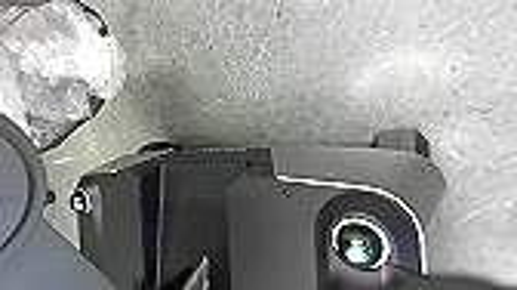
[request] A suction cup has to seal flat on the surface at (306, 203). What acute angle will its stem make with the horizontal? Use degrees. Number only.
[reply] 82
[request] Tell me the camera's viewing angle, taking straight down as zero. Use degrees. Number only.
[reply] 33
